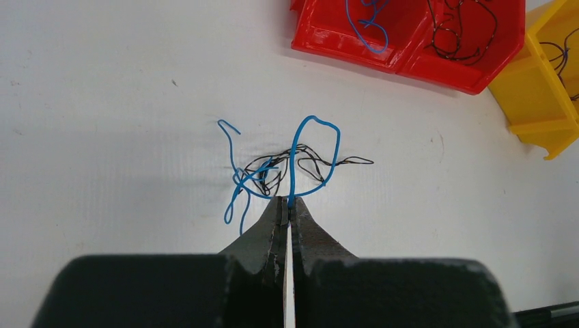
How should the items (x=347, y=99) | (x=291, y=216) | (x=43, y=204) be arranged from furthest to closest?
(x=347, y=99) → (x=43, y=204) → (x=291, y=216)

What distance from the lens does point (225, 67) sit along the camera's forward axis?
297 mm

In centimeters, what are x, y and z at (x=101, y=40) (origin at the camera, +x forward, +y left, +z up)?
(26.6, 17.2, 11.7)

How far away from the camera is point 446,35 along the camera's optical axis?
1.201 ft

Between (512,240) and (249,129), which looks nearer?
(249,129)

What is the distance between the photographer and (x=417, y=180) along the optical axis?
363mm

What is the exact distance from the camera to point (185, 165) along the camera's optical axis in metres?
0.28

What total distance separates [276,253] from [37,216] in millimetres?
272

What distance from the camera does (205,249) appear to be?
28.8 cm

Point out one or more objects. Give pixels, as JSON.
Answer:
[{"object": "blue cable", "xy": [315, 147]}]

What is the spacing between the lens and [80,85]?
10.27 inches

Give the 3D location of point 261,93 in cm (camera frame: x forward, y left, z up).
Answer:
(30.7, 3.0, 7.9)

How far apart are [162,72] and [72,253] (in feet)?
0.59

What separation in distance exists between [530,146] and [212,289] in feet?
1.76

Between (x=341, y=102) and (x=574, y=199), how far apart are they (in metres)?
0.42

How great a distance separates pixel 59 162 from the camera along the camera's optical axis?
0.25 meters

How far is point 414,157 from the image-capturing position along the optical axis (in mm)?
362
